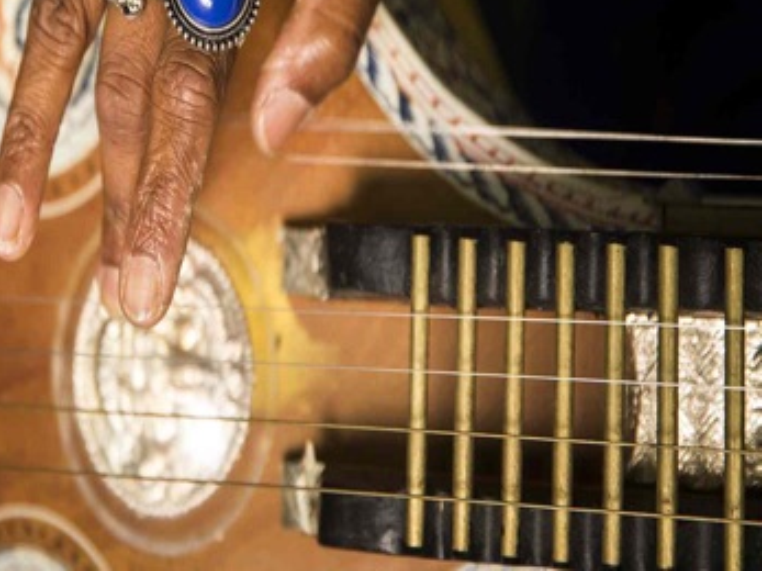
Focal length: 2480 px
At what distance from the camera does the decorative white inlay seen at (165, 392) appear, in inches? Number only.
28.2
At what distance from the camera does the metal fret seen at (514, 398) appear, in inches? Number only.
25.8
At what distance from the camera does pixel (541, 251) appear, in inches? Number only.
26.2
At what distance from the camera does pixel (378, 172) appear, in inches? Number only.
27.7
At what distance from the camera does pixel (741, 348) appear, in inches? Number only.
25.3
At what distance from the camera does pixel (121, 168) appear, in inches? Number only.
26.0
